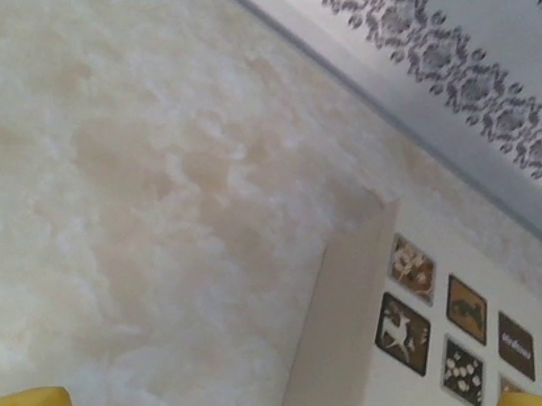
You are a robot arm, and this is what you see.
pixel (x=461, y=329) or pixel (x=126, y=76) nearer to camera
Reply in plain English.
It's pixel (x=461, y=329).
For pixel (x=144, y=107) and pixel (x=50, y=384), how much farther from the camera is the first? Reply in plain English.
That's about 12.2 cm.
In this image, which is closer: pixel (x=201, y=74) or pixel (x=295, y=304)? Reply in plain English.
Pixel (x=295, y=304) is in front.
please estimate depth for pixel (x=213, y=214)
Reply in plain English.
36.8 cm, roughly.
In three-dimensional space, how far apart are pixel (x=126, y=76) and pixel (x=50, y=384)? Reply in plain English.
22.3 cm
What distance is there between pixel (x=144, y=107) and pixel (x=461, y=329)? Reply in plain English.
I get 26.6 cm.
